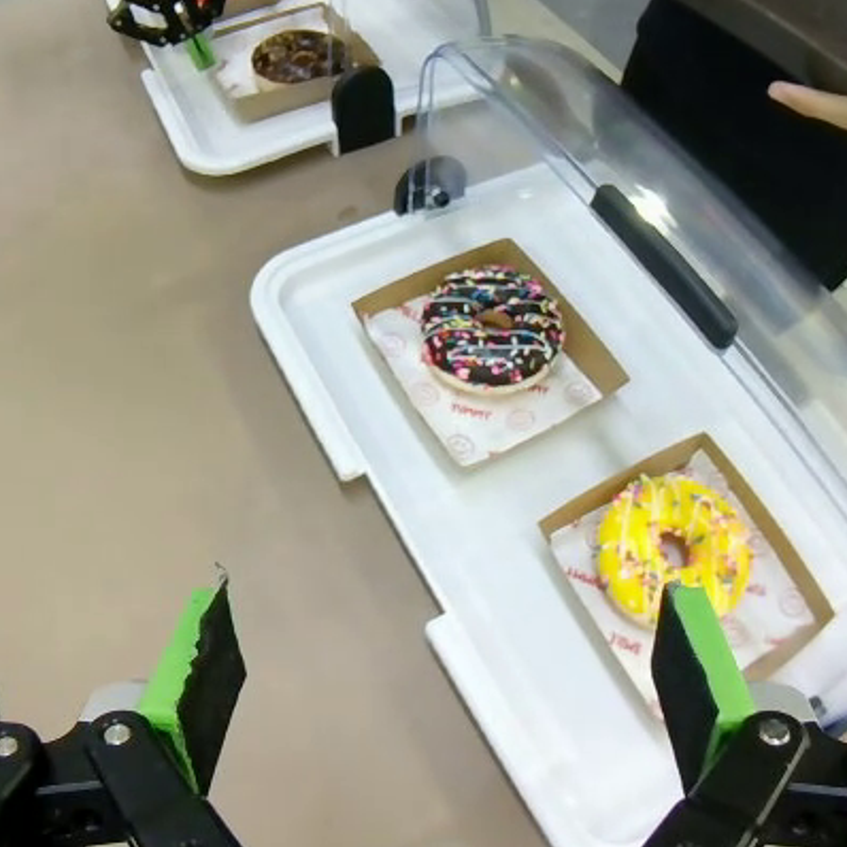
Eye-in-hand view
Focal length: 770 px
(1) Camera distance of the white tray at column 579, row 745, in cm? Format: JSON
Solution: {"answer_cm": 39}
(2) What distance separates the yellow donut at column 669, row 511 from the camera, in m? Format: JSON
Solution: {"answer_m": 0.43}
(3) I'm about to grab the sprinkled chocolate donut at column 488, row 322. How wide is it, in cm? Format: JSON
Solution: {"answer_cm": 9}
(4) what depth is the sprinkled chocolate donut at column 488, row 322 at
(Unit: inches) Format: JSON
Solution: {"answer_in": 19}
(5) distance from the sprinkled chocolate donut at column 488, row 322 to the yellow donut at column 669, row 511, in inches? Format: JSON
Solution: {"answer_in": 7}
